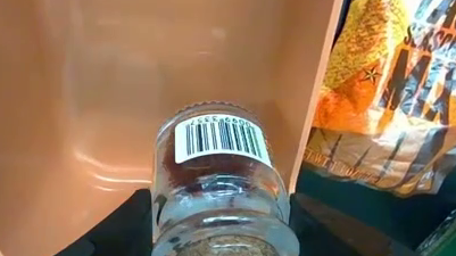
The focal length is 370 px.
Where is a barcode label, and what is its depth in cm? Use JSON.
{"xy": [212, 133], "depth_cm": 10.2}
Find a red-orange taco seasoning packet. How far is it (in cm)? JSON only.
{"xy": [441, 24], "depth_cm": 12.9}
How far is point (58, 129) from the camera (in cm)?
16.2
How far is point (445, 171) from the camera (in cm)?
15.7
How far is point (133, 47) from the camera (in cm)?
14.5
